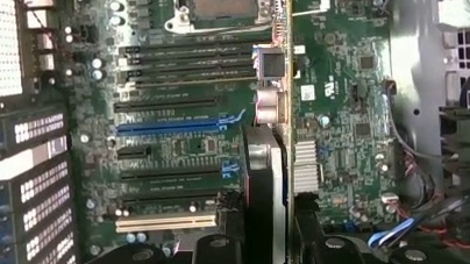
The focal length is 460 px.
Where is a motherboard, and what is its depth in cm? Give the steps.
Location: (163, 55)
Edges: (49, 78), (388, 57)
Apparent size = √((388 - 49)² + (78 - 57)²) = 340 px
True size ≈ 29.5 cm
Distance = focal length × true size / apparent size = 460 × 29.5 / 340 = 39.9 cm
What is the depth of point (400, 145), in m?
0.401
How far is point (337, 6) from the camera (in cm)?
39.9
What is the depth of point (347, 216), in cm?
40.3
